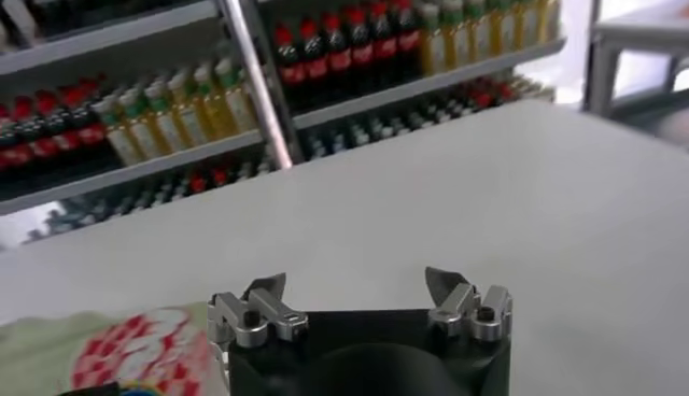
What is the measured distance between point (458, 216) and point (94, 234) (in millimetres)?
542

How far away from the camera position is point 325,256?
1.386 ft

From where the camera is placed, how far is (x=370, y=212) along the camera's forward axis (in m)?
0.494

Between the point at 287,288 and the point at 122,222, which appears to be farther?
the point at 122,222

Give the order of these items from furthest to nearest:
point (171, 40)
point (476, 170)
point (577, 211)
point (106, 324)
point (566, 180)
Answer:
point (171, 40), point (476, 170), point (566, 180), point (577, 211), point (106, 324)

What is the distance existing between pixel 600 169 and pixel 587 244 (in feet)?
0.622

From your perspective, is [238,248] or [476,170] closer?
[238,248]

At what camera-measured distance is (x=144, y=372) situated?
0.295 metres

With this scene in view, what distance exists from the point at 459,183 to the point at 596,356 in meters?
0.305

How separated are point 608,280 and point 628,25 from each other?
0.923m

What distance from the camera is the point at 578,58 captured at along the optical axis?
197.2 cm

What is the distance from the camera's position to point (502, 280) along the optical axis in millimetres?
349

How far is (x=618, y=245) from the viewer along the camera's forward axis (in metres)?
0.366

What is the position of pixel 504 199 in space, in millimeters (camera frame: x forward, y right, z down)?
(475, 211, -6)

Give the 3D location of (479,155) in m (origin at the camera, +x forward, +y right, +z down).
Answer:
(0.602, 0.225, -0.082)

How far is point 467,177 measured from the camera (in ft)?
1.788

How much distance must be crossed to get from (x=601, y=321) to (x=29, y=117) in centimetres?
125.9

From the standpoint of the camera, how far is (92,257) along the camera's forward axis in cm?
48.8

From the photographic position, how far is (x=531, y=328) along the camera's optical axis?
11.66 inches

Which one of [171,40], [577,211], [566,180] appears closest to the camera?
[577,211]

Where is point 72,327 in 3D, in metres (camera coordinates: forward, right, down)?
(0.373, -0.292, 0.132)

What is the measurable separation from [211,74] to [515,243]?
82.8 cm

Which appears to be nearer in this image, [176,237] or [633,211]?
[633,211]
